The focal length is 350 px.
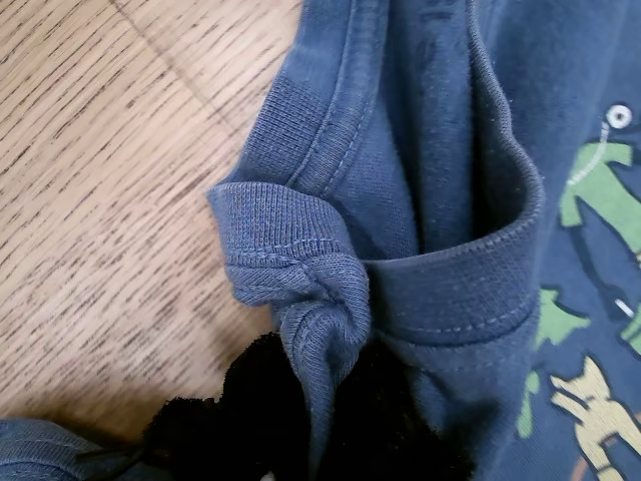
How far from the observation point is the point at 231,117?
8.8 cm

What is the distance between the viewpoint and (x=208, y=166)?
8.8cm

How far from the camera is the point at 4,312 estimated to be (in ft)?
0.284

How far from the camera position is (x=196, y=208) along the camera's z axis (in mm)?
89

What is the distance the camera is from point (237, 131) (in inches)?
3.47

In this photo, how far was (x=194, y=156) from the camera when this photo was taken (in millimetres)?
88

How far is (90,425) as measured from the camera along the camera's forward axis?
0.301 ft

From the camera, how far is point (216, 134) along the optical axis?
0.088m
